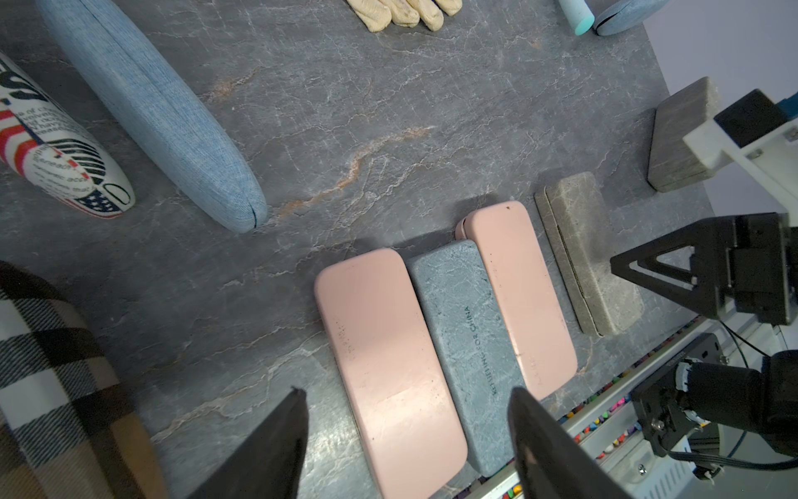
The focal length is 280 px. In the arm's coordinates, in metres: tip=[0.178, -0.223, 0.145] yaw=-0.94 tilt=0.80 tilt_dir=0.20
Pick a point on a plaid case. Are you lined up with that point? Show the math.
Plaid case: pixel (76, 449)
Going straight down, the gripper lands at: (342, 363)
Offset right in the picture ≈ -0.115 m
Offset up in the picture ≈ -0.023 m
Picture right, in the arm's axes = (cos(yaw), sin(yaw)) = (cos(-0.94), sin(-0.94)) = (0.590, -0.808)
Picture up, in the arm's axes = (-sin(yaw), cos(yaw)) = (0.808, 0.590)
Move = offset right × picture right + offset up × picture up = -0.115 × (0.590, -0.808) + (-0.023) × (0.808, 0.590) = (-0.086, 0.079) m
Goal = tip + move = (0.178, -0.223) + (-0.086, 0.079) = (0.092, -0.144) m
Distance to move = √((-0.086)² + 0.079²) = 0.117 m
Lined up (within 0.02 m)? 0.117 ≥ 0.02, so no
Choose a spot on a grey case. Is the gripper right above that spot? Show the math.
Grey case: pixel (469, 335)
Going straight down, the gripper lands at: (342, 363)
Offset right in the picture ≈ 0.096 m
Offset up in the picture ≈ 0.015 m
Picture right, in the arm's axes = (cos(yaw), sin(yaw)) = (cos(-0.94), sin(-0.94)) = (0.590, -0.808)
Picture up, in the arm's axes = (-sin(yaw), cos(yaw)) = (0.808, 0.590)
Move = offset right × picture right + offset up × picture up = 0.096 × (0.590, -0.808) + 0.015 × (0.808, 0.590) = (0.069, -0.069) m
Goal = tip + move = (0.178, -0.223) + (0.069, -0.069) = (0.247, -0.292) m
Distance to move = √(0.069² + (-0.069)²) = 0.098 m
Lined up (within 0.02 m)? 0.098 ≥ 0.02, so no
